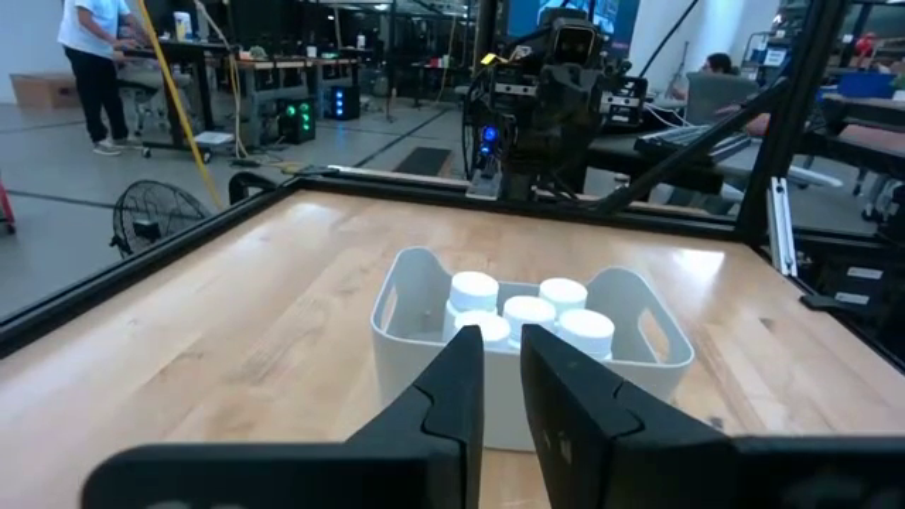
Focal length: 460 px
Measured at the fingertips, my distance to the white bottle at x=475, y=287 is 224 millimetres.
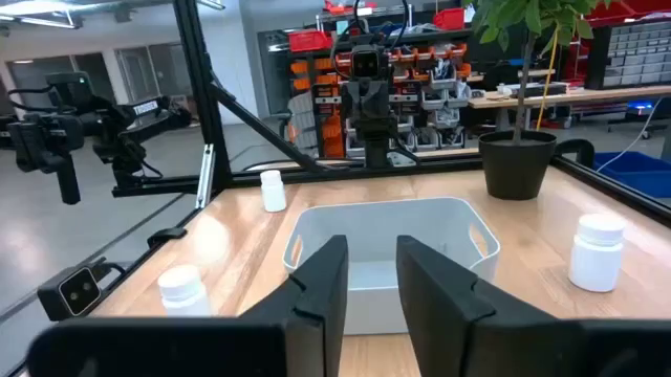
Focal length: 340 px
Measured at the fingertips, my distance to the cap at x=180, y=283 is 270 millimetres.
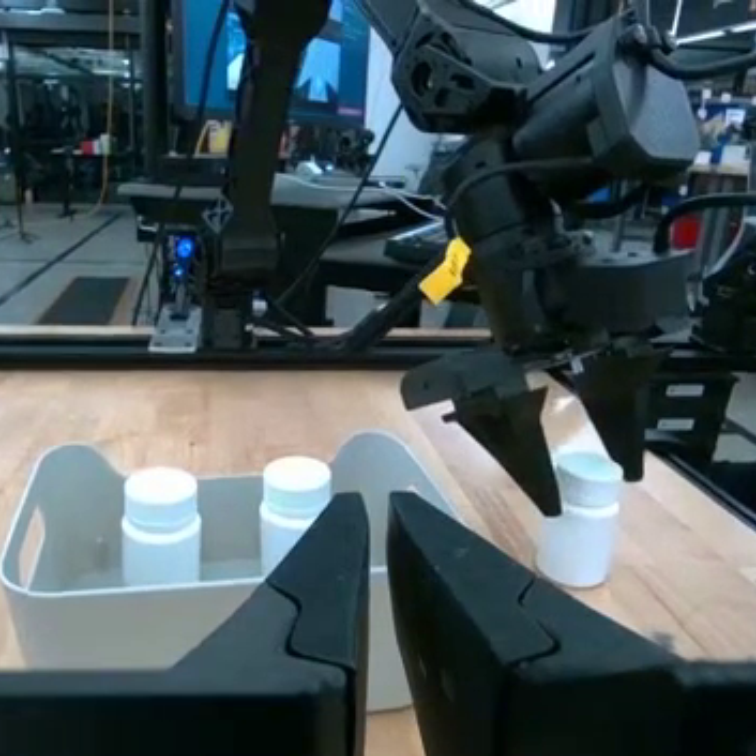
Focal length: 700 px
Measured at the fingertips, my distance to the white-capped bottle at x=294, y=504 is 241 millimetres.
